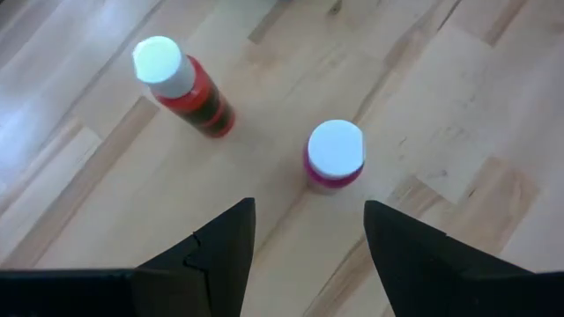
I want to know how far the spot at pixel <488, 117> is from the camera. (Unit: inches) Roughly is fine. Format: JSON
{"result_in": 9}
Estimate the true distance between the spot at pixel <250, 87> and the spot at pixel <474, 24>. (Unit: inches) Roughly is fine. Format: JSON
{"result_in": 8}
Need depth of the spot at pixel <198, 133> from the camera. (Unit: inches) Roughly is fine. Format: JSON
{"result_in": 9}
